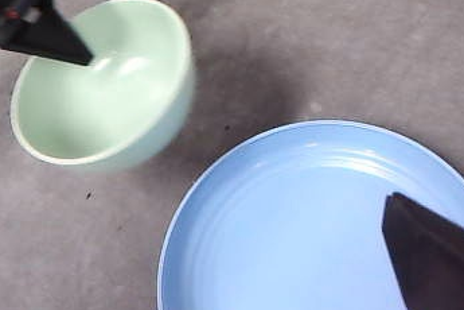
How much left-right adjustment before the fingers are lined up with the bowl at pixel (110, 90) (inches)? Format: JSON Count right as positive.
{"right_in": -1.5}
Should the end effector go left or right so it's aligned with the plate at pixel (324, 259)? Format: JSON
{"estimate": "right"}
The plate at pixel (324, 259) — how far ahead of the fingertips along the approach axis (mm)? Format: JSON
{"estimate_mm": 203}
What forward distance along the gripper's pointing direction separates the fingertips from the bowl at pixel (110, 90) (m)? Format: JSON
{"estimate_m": 0.312}
